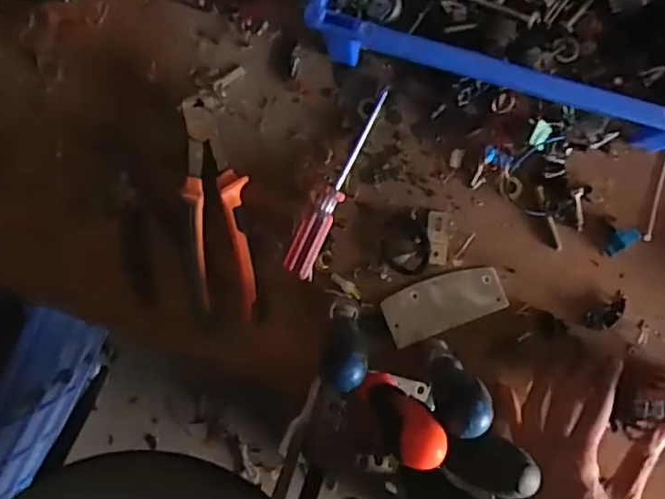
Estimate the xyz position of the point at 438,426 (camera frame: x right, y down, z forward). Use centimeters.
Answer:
(5.8, 9.7, 33.1)

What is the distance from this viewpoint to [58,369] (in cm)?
105.8

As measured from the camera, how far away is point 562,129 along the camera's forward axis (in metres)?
0.500

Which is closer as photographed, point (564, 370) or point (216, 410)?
point (564, 370)

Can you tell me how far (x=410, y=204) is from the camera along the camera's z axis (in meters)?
0.516

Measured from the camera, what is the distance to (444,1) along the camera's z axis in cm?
46.7

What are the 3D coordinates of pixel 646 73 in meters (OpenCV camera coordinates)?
(0.238, -0.134, 0.455)

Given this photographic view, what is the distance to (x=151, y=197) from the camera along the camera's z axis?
0.514 meters

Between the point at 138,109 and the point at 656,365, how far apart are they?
0.482 metres

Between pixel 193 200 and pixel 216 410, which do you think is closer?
pixel 193 200

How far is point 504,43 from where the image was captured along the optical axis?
0.452 m

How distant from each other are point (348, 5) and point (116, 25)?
0.689 feet

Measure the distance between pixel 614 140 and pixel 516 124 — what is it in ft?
0.268

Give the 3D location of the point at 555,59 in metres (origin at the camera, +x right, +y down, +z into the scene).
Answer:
(0.171, -0.146, 0.462)

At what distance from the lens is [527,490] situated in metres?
0.343

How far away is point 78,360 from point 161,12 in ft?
2.726

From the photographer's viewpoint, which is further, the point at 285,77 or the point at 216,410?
the point at 216,410

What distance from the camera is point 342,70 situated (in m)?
0.515

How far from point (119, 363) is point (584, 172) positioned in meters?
0.987

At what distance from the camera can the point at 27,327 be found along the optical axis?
2.956 ft

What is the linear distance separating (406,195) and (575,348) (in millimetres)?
187
